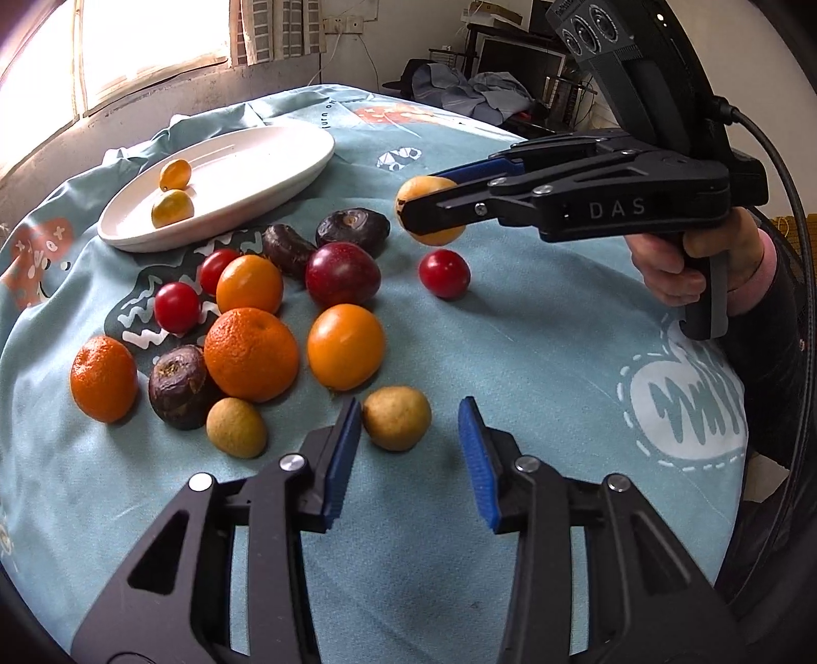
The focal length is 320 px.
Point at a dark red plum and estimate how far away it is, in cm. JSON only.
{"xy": [343, 274], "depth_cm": 15.0}
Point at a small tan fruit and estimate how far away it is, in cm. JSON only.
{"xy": [397, 417], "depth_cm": 11.5}
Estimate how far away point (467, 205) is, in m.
0.122
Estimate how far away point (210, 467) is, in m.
0.108
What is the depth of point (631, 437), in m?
0.126
